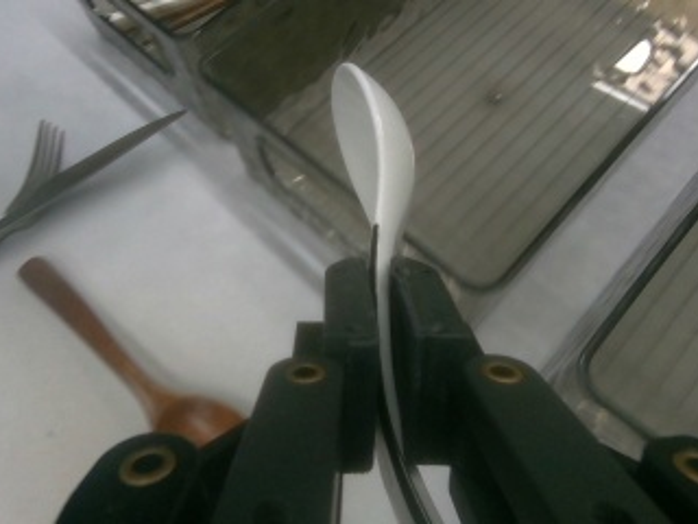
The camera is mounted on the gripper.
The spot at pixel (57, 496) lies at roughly 20 centimeters from the camera.
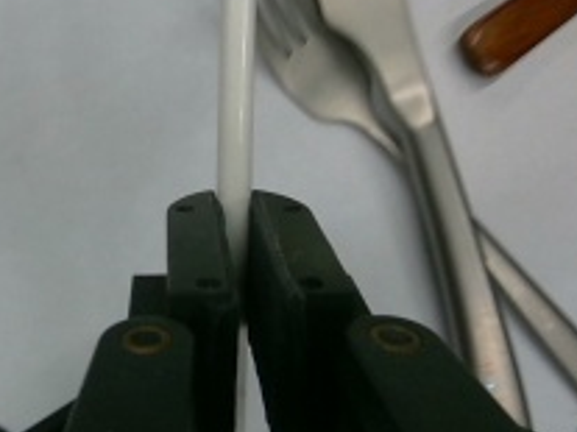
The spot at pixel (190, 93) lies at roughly 17 centimeters from the camera.
